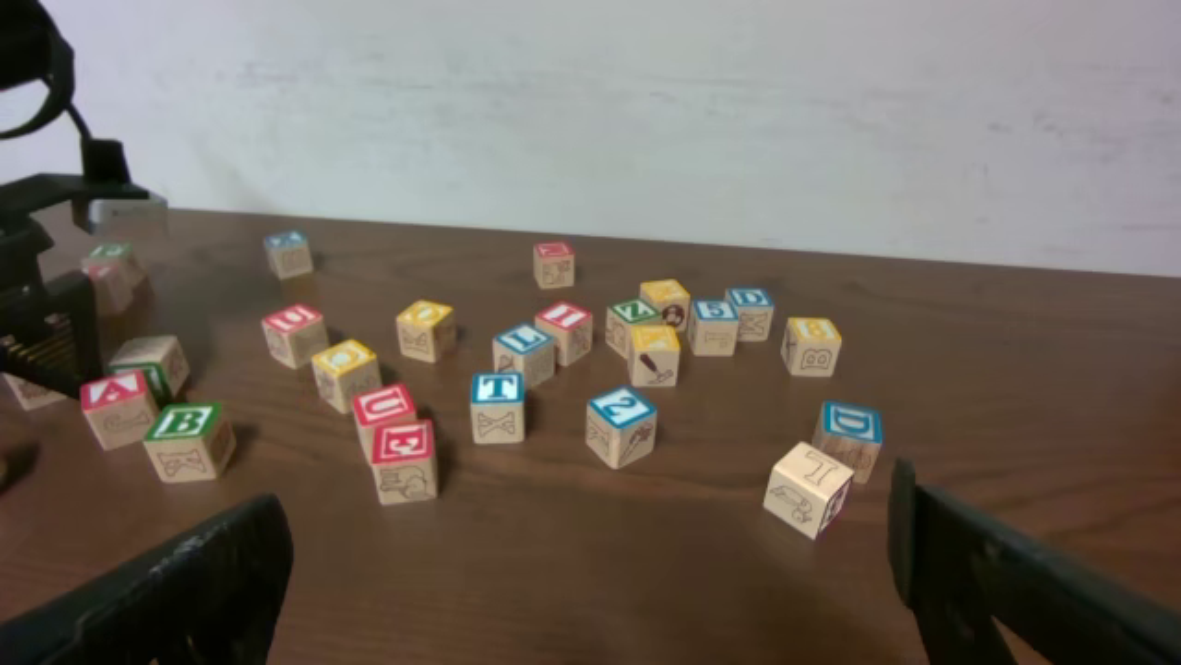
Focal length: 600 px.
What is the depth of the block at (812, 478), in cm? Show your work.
True size ~ 4.0 cm
Opposite edges: (787, 522), (827, 455)
Apparent size = sqrt((827 - 787)**2 + (522 - 455)**2) = 78 px
Distance from the camera = focal length * true size / apparent size = 600 * 4.0 / 78 = 30.8 cm
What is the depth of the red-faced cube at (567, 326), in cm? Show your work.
True size ~ 4.0 cm
Opposite edges: (555, 306), (584, 355)
Apparent size = sqrt((584 - 555)**2 + (355 - 306)**2) = 57 px
Distance from the camera = focal length * true size / apparent size = 600 * 4.0 / 57 = 42.1 cm
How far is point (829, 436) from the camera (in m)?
0.327
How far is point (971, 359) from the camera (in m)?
0.447
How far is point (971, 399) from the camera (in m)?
0.405
